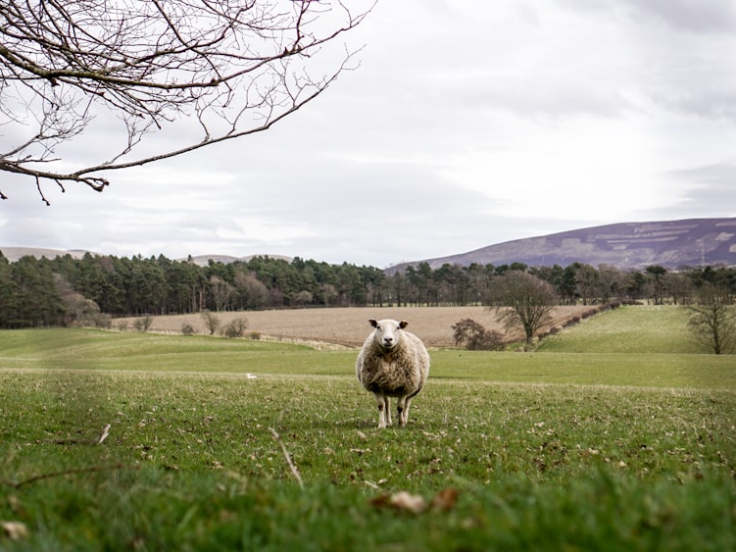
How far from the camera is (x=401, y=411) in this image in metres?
15.1

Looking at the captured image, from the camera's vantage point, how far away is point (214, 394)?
74.8ft

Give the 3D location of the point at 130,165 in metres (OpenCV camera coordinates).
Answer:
(-3.51, -1.64, 9.50)

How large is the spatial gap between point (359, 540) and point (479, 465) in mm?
7432

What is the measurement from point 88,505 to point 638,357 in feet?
211

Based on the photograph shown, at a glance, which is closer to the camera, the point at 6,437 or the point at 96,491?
the point at 96,491

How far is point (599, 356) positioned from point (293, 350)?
35.1m

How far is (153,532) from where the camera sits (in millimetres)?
3386

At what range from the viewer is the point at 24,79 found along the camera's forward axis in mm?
9971

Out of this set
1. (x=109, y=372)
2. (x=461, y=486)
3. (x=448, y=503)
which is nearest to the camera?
(x=448, y=503)

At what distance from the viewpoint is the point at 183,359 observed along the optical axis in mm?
63028

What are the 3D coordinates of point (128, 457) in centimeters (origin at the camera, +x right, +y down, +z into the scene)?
(-270, 205, 724)

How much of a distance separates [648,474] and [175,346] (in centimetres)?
7536

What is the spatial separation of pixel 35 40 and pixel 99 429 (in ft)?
21.8

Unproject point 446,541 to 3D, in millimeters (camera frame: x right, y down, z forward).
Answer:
(339, 1145, 2705)

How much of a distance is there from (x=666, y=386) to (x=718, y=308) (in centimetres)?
1171

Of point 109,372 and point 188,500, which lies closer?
point 188,500

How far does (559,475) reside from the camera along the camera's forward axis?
8.86m

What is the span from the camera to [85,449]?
24.5 feet

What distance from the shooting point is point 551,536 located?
2684 mm

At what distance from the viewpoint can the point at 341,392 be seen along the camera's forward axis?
2543 cm

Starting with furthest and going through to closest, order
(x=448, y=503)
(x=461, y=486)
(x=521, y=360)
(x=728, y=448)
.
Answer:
(x=521, y=360) → (x=728, y=448) → (x=461, y=486) → (x=448, y=503)

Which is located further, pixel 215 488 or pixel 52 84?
pixel 52 84
